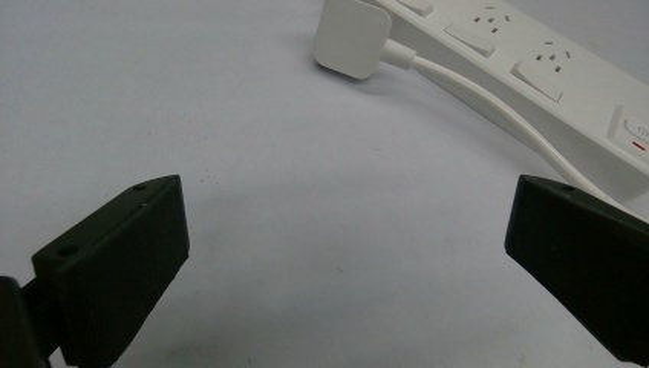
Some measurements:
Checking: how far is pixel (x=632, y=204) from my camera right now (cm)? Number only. 18.5
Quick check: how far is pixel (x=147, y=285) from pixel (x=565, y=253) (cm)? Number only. 9.4
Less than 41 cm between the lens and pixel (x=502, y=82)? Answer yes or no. yes
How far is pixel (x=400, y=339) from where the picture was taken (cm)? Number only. 12.1
